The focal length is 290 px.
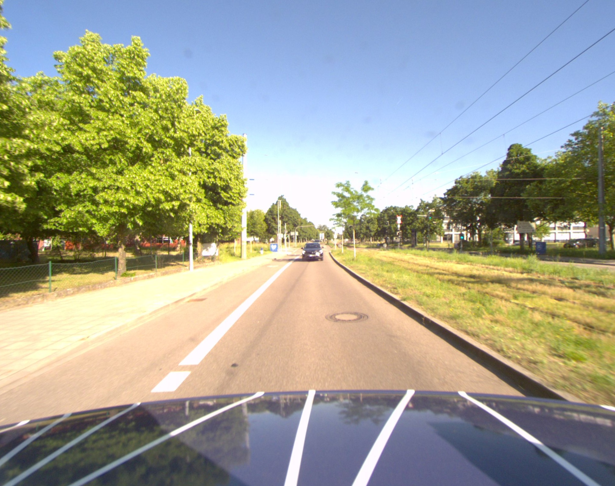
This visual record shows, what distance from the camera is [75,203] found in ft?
35.5

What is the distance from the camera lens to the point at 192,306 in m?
8.36

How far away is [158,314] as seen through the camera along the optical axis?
22.9 ft

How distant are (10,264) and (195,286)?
57.1 feet

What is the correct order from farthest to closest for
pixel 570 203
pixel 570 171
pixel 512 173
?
1. pixel 512 173
2. pixel 570 203
3. pixel 570 171

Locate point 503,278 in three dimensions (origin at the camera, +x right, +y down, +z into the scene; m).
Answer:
(8.99, 1.61, 13.18)

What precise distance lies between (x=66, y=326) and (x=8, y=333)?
830mm

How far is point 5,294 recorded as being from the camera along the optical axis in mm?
9060

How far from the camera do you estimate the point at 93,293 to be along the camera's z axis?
30.5 feet

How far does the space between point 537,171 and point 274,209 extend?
5009cm

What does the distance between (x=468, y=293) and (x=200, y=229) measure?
13.8m

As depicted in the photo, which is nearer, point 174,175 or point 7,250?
point 174,175

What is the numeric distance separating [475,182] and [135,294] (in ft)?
175

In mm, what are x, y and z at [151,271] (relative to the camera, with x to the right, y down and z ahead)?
(-7753, 1438, 14698)

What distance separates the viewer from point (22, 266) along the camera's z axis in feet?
58.8

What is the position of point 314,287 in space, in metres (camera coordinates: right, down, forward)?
(0.27, 1.76, 11.48)

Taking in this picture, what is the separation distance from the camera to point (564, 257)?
95.9 feet

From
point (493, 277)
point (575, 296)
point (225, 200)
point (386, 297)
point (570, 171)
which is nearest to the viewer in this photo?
point (386, 297)

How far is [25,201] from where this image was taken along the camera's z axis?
8.01 metres

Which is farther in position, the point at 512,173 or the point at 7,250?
the point at 512,173

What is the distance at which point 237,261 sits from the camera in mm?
24498

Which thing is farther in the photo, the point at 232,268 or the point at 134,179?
the point at 232,268

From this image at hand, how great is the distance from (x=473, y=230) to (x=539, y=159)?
13.5 metres
